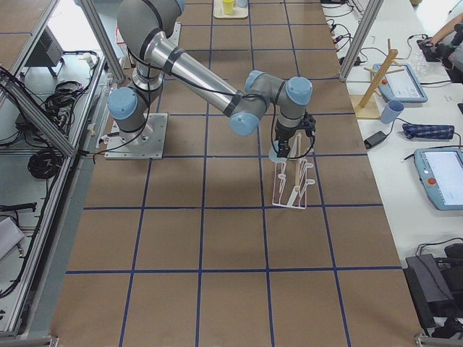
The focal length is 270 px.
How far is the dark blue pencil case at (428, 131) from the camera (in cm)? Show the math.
Edges: (404, 131), (453, 131)
Real span ≈ 23.2 cm
Span in pixels = 453 - 404 = 49 px
Distance from the camera = focal length · real span / span in pixels = 270 · 23.2 / 49 = 127.8 cm
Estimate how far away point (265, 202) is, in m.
1.07
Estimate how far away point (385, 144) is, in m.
1.30
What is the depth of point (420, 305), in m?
0.89
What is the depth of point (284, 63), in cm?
147.4
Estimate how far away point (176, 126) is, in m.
1.26
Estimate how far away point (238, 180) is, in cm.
111.9
